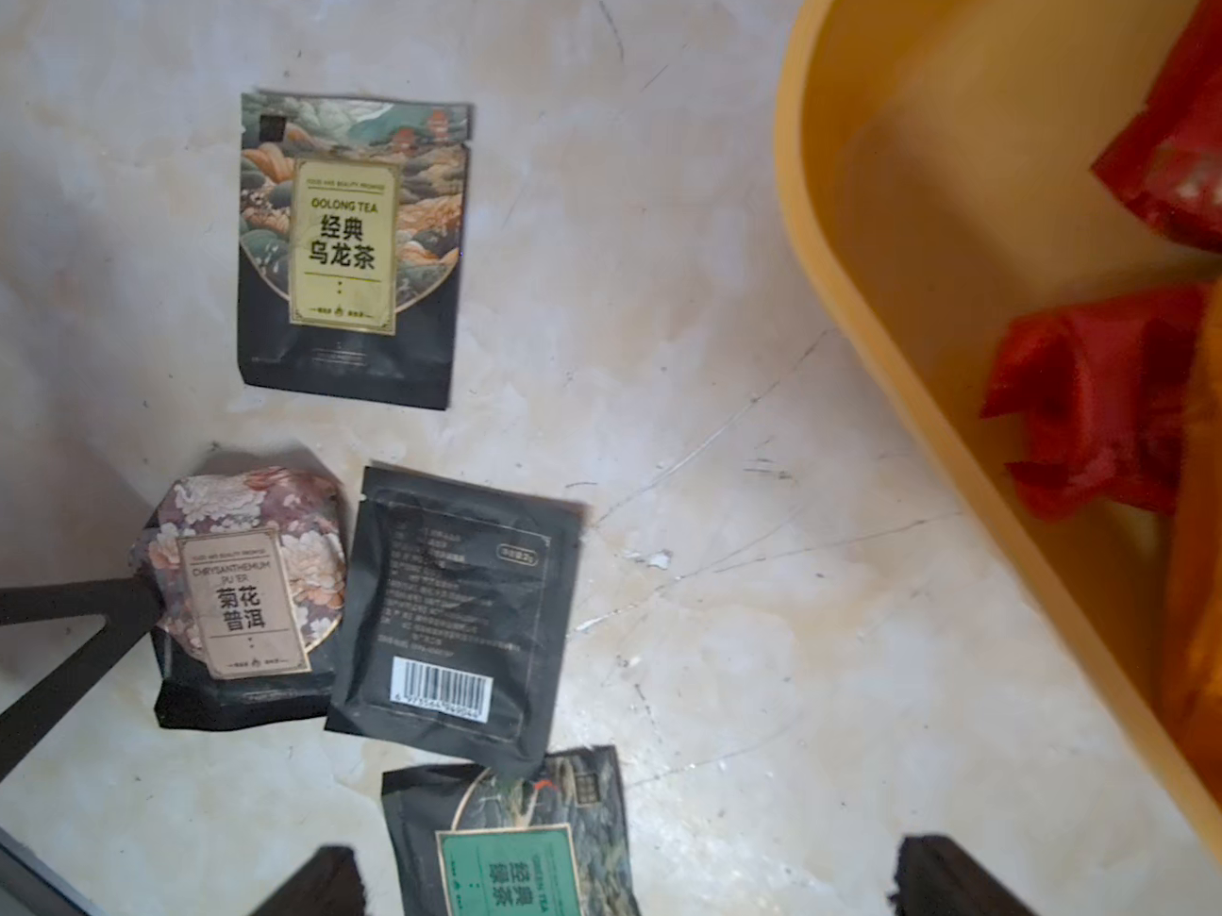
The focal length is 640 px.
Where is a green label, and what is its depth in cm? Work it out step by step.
Position in the image: (511, 873)
Endpoints: (444, 887), (576, 878)
Apparent size = sqrt((576 - 444)^2 + (887 - 878)^2) = 132 px
True size ≈ 5.0 cm
Distance = focal length * true size / apparent size = 640 * 5.0 / 132 = 24.2 cm
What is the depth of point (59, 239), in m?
0.239
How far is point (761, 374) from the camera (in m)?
0.202
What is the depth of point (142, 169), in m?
0.231
